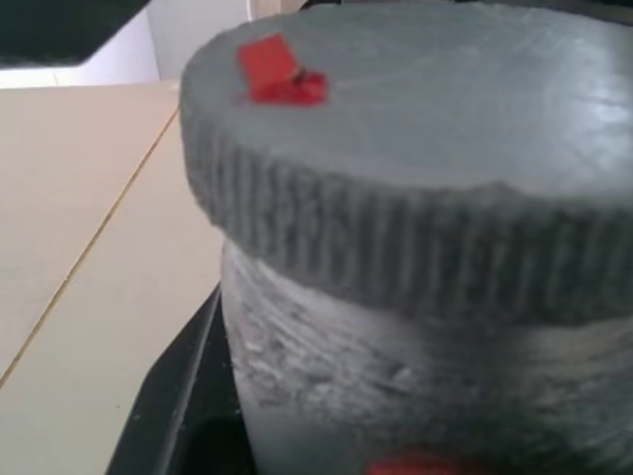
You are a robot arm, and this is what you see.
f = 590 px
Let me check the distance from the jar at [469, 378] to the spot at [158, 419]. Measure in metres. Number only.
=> 0.033
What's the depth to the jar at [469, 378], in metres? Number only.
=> 0.055
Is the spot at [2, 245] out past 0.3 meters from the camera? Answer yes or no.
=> Yes
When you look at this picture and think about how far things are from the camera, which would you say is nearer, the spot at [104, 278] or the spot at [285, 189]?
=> spot at [285, 189]
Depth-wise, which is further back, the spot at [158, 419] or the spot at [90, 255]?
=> spot at [90, 255]
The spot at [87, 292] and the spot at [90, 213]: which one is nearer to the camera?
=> spot at [87, 292]
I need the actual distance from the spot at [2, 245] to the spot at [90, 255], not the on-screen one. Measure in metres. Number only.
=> 0.075
